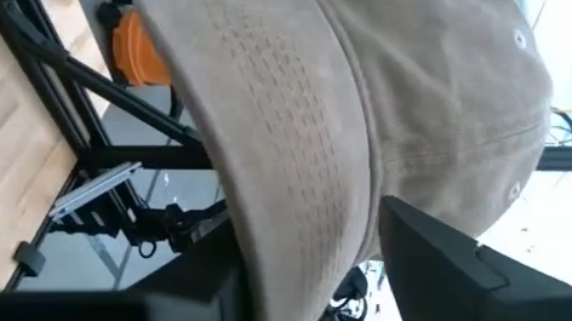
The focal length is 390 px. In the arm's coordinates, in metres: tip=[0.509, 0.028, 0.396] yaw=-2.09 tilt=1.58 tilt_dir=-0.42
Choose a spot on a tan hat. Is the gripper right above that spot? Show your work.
Tan hat: at (361, 79)
Spot straight below the gripper: (326, 216)
Offset right in the picture ~ -0.036 m, after correcting for the viewing angle (in raw pixels, the point is right of the landing spot)
Offset up in the picture ~ 0.016 m
Picture right, in the arm's axes = (cos(yaw), sin(yaw)) = (cos(-2.09), sin(-2.09)) = (-0.496, -0.868)
Picture up, in the arm's axes = (-sin(yaw), cos(yaw)) = (0.868, -0.496)
Move = offset right * picture right + offset up * picture up = -0.036 * (-0.496, -0.868) + 0.016 * (0.868, -0.496) = (0.032, 0.023) m
Target = tip + move = (0.509, 0.028) + (0.032, 0.023) = (0.541, 0.051) m
Distance to move = sqrt(0.032**2 + 0.023**2) = 0.039 m
Lined up (within 0.02 m)? 0.039 >= 0.02, so no
